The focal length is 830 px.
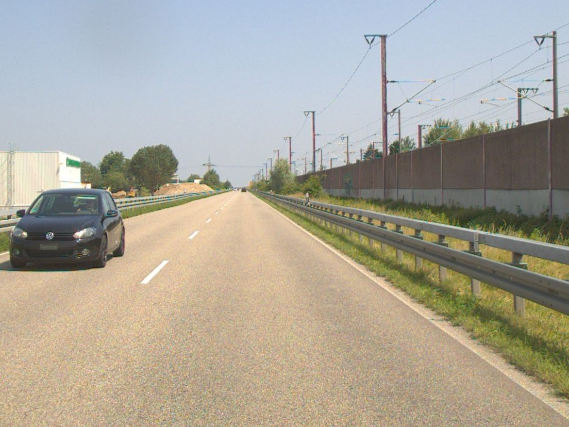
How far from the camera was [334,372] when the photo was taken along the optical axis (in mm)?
7026

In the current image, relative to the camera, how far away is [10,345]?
26.2ft

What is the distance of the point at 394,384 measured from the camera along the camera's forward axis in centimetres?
667

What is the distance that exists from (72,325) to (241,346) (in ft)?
7.36

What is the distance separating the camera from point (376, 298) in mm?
11849

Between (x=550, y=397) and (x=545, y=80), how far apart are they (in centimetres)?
5772

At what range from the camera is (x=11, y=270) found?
50.3 feet

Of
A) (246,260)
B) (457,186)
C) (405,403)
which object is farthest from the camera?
(457,186)

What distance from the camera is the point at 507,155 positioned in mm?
32364

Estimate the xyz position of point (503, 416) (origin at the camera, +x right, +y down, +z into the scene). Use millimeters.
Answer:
(1513, 1334, 5847)

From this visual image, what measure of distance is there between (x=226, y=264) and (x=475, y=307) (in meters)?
7.38

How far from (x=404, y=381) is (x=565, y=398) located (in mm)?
1219

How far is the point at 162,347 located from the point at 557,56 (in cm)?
5770

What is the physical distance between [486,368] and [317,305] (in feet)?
13.0

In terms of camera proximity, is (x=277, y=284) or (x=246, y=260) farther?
(x=246, y=260)

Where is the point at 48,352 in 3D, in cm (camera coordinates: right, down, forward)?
(-218, 122, 765)

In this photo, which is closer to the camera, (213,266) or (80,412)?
(80,412)

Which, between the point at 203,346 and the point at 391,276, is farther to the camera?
the point at 391,276

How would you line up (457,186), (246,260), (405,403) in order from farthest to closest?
(457,186) → (246,260) → (405,403)

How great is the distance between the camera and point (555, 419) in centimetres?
587

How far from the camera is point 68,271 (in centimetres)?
1502

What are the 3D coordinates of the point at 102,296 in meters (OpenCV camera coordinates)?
(-2.56, 1.11, 11.65)

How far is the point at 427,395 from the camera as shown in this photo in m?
6.36
